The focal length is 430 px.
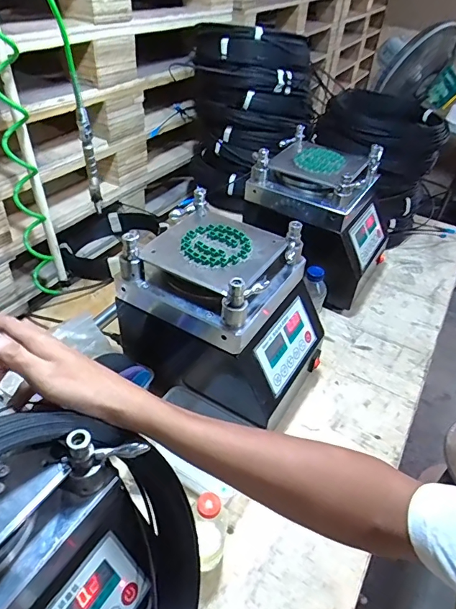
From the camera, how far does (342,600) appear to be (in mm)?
544

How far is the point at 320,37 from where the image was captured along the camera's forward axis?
6.705 feet

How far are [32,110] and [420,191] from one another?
931mm

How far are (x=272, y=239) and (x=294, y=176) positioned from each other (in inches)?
10.42

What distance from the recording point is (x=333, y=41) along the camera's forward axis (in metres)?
1.989

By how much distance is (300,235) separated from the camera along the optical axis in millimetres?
656

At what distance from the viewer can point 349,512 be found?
1.203 ft

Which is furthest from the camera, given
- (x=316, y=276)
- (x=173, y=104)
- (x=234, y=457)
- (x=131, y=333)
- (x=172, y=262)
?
(x=173, y=104)

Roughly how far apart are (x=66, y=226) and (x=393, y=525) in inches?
36.14

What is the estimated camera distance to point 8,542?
1.086 feet

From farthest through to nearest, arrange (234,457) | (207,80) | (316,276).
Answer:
(207,80) > (316,276) > (234,457)

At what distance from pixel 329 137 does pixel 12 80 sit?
69.4cm

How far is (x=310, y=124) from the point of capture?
1.093 metres

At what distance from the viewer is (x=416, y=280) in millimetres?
1090

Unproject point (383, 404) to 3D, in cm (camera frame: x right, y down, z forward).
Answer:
(28.3, 18.1, 78.7)

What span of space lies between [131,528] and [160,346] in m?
0.310

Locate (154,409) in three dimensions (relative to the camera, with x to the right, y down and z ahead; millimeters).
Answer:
(-64, 93, 381)

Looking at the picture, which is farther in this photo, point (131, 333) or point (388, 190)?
point (388, 190)

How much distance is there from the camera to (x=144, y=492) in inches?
18.20

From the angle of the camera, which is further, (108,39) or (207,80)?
(207,80)

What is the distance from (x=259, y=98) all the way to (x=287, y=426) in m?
0.815

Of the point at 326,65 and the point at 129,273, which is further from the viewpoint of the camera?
the point at 326,65

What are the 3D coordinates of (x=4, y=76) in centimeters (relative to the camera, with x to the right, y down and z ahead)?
(-37.4, -38.1, 72.5)
